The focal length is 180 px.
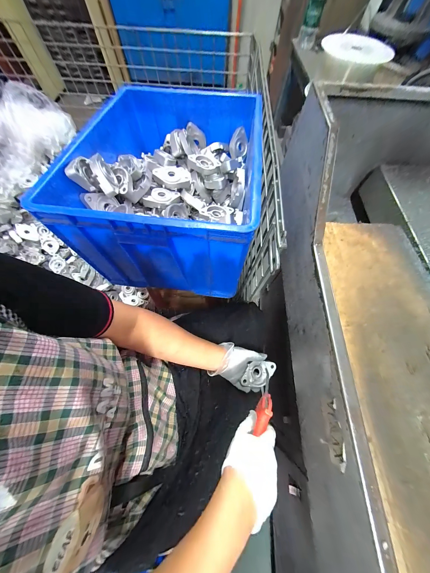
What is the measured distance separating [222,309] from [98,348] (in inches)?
11.94

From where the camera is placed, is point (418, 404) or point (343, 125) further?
point (343, 125)

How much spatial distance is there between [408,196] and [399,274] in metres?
0.253

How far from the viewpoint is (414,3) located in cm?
100.2

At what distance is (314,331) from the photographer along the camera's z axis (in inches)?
11.73

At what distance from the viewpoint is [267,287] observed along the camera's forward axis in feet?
2.949

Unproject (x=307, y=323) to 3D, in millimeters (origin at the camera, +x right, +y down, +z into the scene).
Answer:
(167, 67, 328)

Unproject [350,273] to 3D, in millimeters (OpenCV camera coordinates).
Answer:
(237, -23, 318)

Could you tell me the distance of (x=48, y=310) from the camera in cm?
26.5

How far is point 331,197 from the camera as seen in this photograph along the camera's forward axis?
23.23 inches

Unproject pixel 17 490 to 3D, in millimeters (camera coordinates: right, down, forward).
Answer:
(-153, 158, 141)

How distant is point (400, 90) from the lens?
35.6 centimetres

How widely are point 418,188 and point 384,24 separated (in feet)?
4.495

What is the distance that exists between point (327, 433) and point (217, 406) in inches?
10.47

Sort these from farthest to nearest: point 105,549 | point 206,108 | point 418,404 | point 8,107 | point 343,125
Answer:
point 8,107 → point 206,108 → point 343,125 → point 105,549 → point 418,404

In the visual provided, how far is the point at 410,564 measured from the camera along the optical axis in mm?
179

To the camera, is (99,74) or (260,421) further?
(99,74)

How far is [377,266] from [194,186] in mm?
504

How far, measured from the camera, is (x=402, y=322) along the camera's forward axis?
0.911ft

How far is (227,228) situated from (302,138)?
29.4cm

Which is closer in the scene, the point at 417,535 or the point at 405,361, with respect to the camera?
the point at 417,535

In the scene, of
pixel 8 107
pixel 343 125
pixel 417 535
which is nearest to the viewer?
pixel 417 535

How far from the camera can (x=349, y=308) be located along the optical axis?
0.288m
